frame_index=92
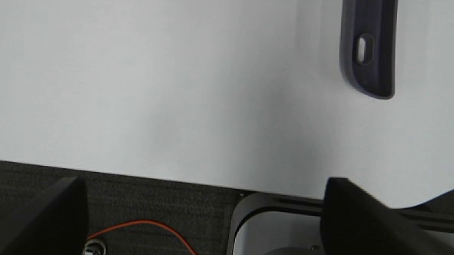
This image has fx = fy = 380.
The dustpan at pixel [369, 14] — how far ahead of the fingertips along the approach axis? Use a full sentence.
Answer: Only counting the approach direction, the dustpan at pixel [369, 14] is forward of the fingertip plane by 0.17 m.
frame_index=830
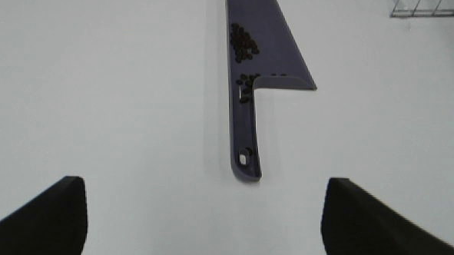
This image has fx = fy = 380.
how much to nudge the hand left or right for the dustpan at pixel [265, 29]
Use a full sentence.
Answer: With respect to the gripper tips, the lateral displacement of the dustpan at pixel [265, 29] is 0.08 m right.
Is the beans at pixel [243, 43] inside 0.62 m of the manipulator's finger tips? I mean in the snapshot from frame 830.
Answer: Yes
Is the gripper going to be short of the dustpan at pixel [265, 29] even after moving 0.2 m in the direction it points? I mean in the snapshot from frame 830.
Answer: Yes
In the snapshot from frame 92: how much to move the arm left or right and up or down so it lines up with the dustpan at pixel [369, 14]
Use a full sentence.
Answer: To line the gripper up with the dustpan at pixel [369, 14], it should move 0.12 m right and 0.04 m up.
